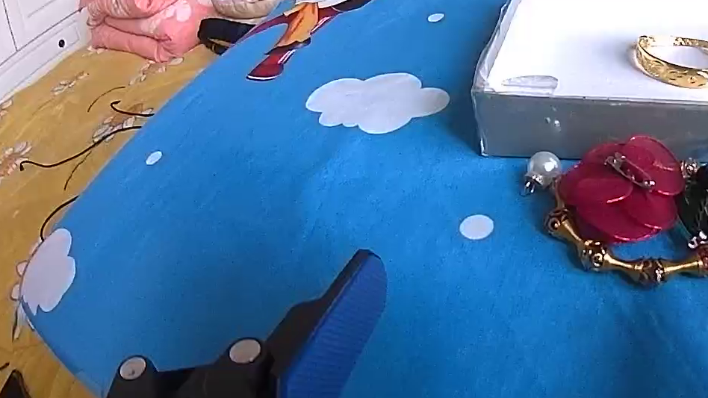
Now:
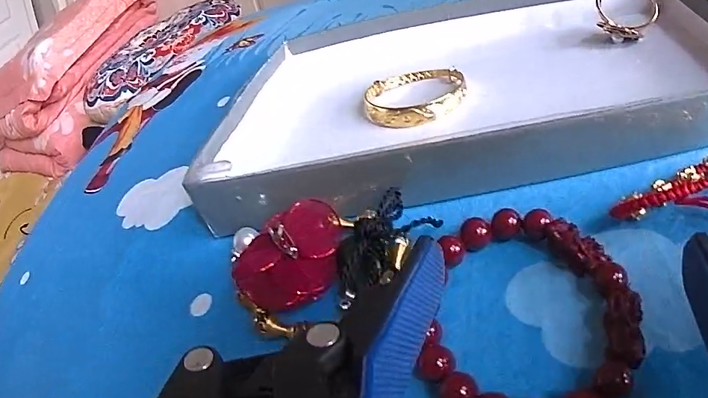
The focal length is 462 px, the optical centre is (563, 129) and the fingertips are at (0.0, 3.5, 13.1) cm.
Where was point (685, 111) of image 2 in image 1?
out of view
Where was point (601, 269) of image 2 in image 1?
out of view
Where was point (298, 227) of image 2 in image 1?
[640, 161]
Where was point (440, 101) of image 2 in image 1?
out of view
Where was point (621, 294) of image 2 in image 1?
out of view
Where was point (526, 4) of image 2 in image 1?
out of view
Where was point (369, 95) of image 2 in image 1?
[644, 48]
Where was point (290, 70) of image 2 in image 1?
[535, 3]
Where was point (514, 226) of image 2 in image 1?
out of view
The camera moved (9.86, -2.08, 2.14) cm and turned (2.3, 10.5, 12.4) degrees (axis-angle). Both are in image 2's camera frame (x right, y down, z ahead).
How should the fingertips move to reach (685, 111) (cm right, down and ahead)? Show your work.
Match in image 1: out of view, so can't triangulate
Depth by eye ~ 18.8 cm
Right of the camera ~ 5.1 cm
Down from the camera ~ -0.8 cm
From the fingertips = (right, down, depth) - fingertips = (5.1, -0.8, 18.8) - (0.0, 3.5, 13.1) = (5.1, -4.3, 5.7) cm
Between the fingers? no
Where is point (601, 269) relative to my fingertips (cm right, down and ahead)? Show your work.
Match in image 1: out of view, so can't triangulate
Depth by eye ~ 14.4 cm
Right of the camera = (x - centre x) * depth / focal length = (601 - 563) * 14.4 / 462 = 1.2 cm
Down from the camera = (y - centre y) * depth / focal length = (269 - 129) * 14.4 / 462 = 4.4 cm
From the fingertips = (right, down, depth) - fingertips = (1.2, 4.4, 14.4) - (0.0, 3.5, 13.1) = (1.2, 0.9, 1.3) cm
Between the fingers? maybe
